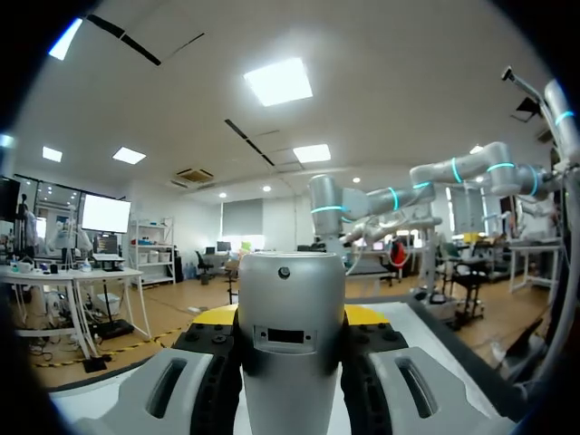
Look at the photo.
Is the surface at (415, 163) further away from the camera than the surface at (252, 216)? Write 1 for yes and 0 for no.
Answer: 0
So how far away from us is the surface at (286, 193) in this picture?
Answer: About 536 cm.
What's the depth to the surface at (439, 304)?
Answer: About 148 cm.
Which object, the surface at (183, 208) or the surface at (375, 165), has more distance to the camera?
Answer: The surface at (183, 208).
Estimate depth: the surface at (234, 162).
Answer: About 356 cm.
